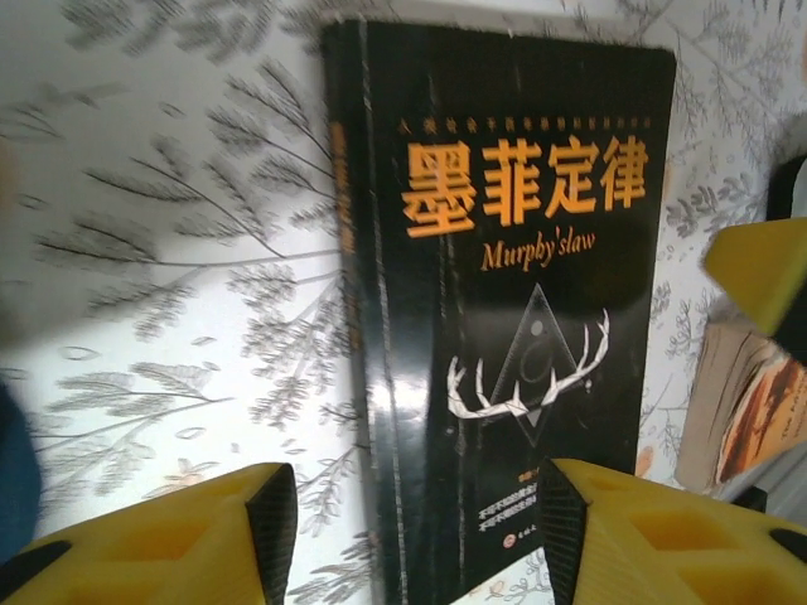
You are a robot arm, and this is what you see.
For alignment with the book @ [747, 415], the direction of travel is right.
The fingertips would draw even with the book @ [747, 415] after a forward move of 17.1 cm.
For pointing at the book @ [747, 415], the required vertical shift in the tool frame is down.
